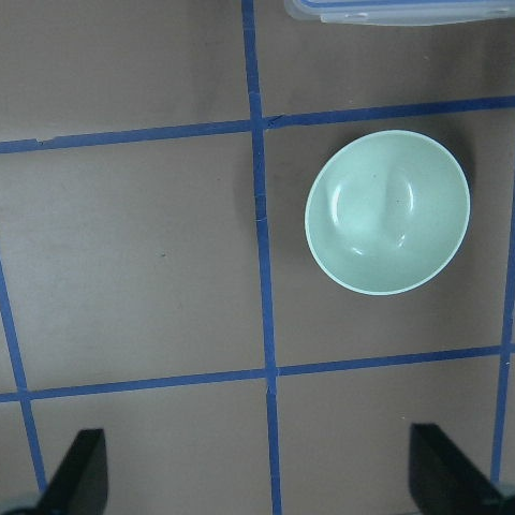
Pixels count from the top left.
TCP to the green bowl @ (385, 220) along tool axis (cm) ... 30
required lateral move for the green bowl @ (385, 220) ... right
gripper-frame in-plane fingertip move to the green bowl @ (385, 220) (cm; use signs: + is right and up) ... 14, 6
